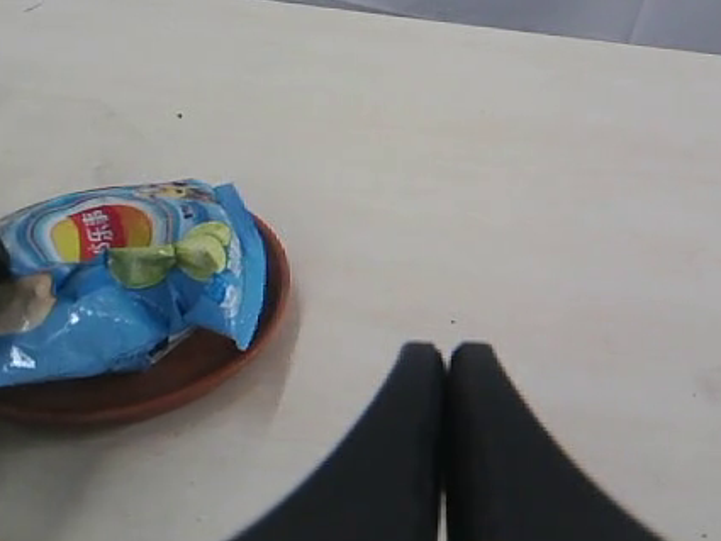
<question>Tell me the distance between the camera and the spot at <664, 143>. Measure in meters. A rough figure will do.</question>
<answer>Around 0.53 m.</answer>
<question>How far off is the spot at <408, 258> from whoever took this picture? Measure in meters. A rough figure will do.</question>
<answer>Close to 0.43 m.</answer>
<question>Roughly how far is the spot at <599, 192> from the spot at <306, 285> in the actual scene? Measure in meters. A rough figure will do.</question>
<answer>Close to 0.19 m.</answer>
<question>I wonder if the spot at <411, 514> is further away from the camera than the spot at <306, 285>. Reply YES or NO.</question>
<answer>NO</answer>
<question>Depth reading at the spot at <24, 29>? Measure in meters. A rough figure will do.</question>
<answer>I'd say 0.62 m.</answer>
